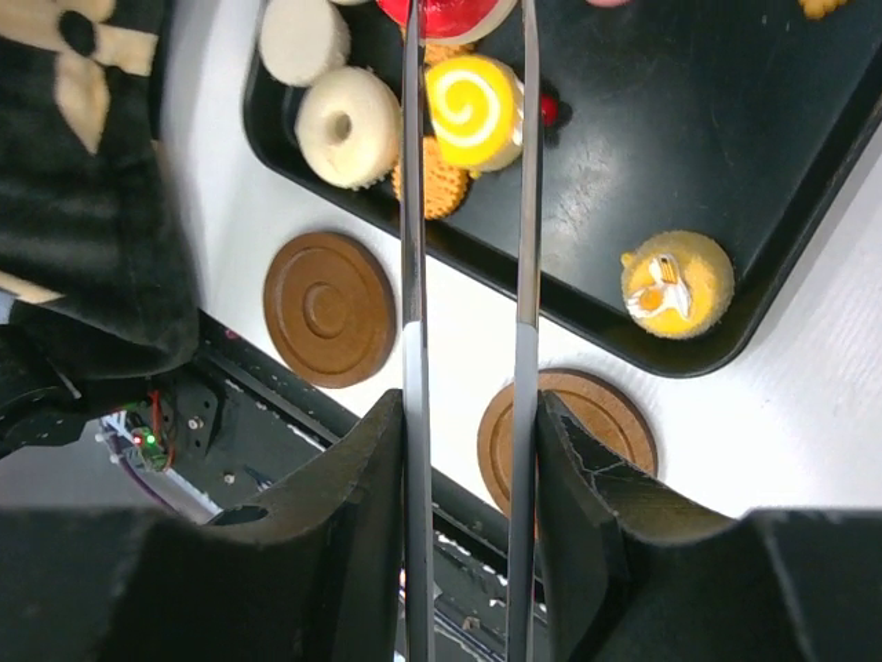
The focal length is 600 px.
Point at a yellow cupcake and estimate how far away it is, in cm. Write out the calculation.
Position in the image: (677, 272)
Opposite edges: (622, 284), (733, 284)
Span in the image = 733 − 622 = 111 px
True span ≈ 5.3 cm
Depth = focal length × true span / span in the image = 600 × 5.3 / 111 = 28.6 cm
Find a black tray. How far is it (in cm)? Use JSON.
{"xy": [726, 95], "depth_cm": 28.7}
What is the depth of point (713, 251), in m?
0.29
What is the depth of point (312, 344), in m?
0.42
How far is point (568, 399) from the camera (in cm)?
34.4
